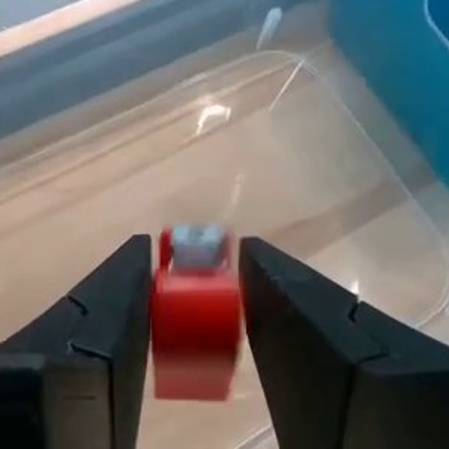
the small red stapler at x=194, y=317 tip-to-tip length (m):
0.03
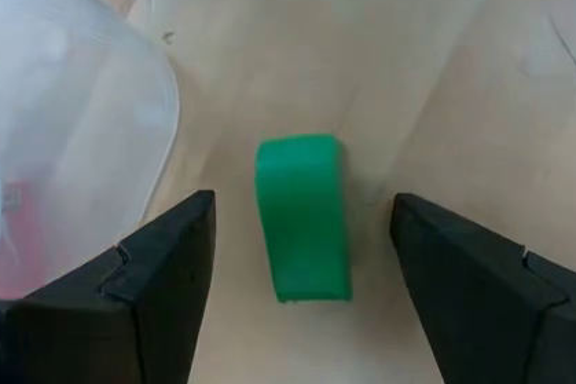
the green block at x=303, y=218 tip-to-tip length (m):
0.03
